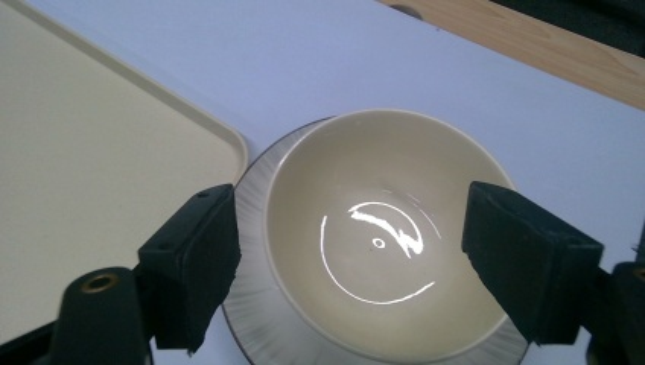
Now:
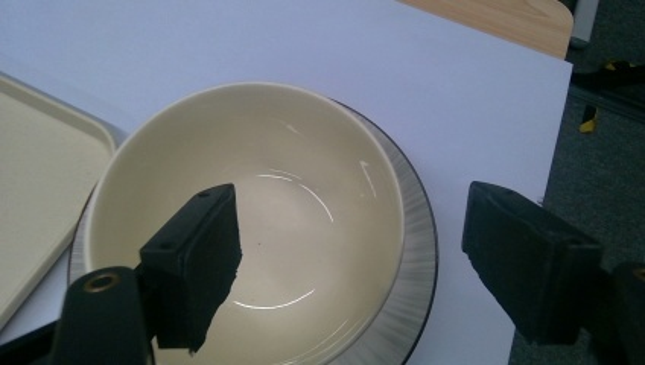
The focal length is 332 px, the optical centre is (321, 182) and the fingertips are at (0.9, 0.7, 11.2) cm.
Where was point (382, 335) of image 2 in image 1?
[486, 352]
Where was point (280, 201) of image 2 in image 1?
[391, 215]
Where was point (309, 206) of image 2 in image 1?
[419, 223]
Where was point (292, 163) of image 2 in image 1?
[406, 183]
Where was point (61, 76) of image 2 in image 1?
[202, 90]
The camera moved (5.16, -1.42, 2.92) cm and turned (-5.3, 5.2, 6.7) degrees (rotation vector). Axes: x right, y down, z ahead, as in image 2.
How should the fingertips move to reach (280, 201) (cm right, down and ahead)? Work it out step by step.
Same point in image 1: (391, 215)
Lens distortion: small
With the camera's turn undone = (391, 215) rotated by (5.3, -5.2, -6.7) degrees = (361, 177)
Disparity in x = 361 − 280 = 81 px
Pixels from centre = 361 − 321 = 40 px
Depth = (focal length × move right − pixels from centre × move ahead) / disparity = (332 × 5.16 − 40 × 2.92) / 81 = (1713.12 − 116.8) / 81 = 1596.32 / 81 = 19.7 cm
Right of the camera = (x − centre x) × depth / focal length = (280 − 321) × 19.7 / 332 = -2.4 cm
Down from the camera = (y − centre y) × depth / focal length = (201 − 182) × 19.7 / 332 = 1.1 cm
From the fingertips = (right, down, depth) − fingertips = (-2.4, 1.1, 19.7) − (0.9, 0.7, 11.2) = (-3.3, 0.4, 8.5) cm
Is that point where the fingertips would close? no
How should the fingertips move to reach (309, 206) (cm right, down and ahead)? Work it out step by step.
Same point in image 1: (419, 223)
Lens distortion: small
With the camera's turn undone = (419, 223) rotated by (5.3, -5.2, -6.7) degrees = (389, 182)
Disparity in x = 389 − 309 = 80 px
Pixels from centre = 389 − 321 = 68 px
Depth = (focal length × move right − pixels from centre × move ahead) / disparity = (332 × 5.16 − 68 × 2.92) / 80 = (1713.12 − 198.56) / 80 = 1514.56 / 80 = 18.9 cm
Right of the camera = (x − centre x) × depth / focal length = (309 − 321) × 18.9 / 332 = -0.7 cm
Down from the camera = (y − centre y) × depth / focal length = (206 − 182) × 18.9 / 332 = 1.4 cm
From the fingertips = (right, down, depth) − fingertips = (-0.7, 1.4, 18.9) − (0.9, 0.7, 11.2) = (-1.6, 0.7, 7.7) cm
Is that point where the fingertips would close? no
